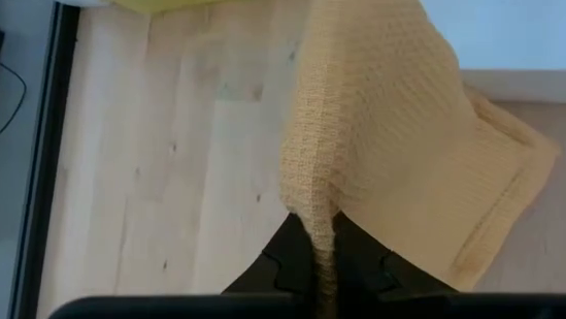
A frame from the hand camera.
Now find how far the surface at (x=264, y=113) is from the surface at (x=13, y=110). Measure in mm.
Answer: They're about 2171 millimetres apart.
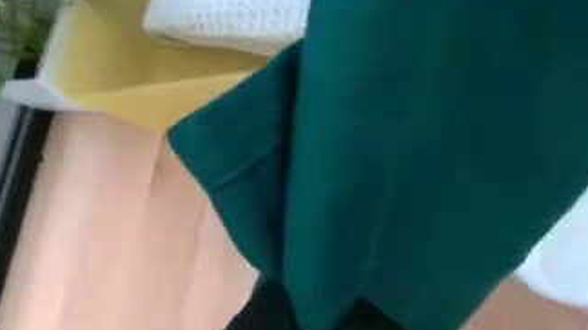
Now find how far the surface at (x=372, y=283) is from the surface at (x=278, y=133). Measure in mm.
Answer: They're about 32 millimetres apart.
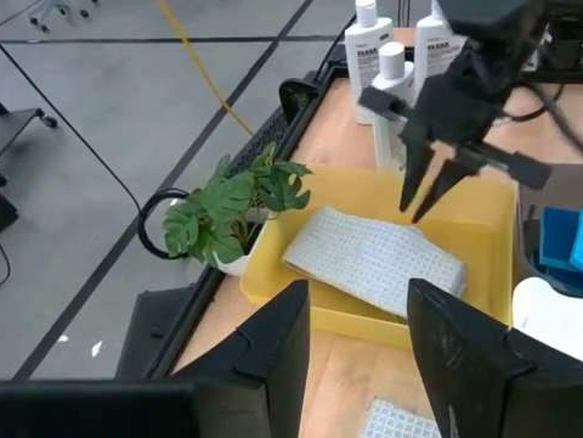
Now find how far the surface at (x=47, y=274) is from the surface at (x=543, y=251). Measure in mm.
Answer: They're about 2001 millimetres apart.
